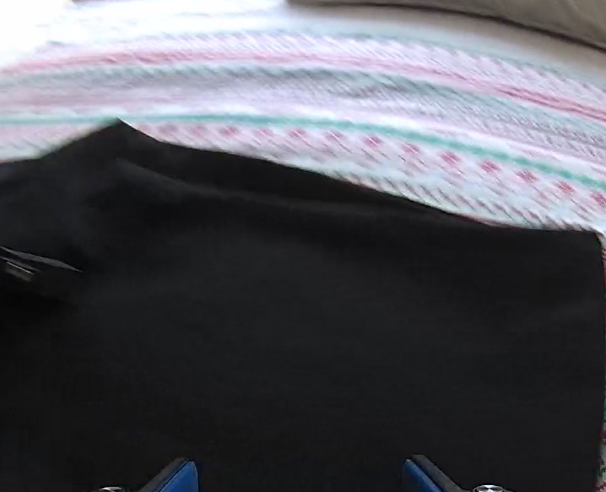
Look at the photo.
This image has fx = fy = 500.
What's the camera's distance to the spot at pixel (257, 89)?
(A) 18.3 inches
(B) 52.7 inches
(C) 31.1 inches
A
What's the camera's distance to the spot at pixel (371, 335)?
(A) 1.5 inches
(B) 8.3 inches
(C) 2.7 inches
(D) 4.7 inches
B
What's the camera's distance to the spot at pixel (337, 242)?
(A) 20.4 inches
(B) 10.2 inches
B
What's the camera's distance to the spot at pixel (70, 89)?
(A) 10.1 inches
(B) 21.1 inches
B
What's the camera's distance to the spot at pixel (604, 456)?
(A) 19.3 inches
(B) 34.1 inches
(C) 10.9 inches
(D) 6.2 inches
D
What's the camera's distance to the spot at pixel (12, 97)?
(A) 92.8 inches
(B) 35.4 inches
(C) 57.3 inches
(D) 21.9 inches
D
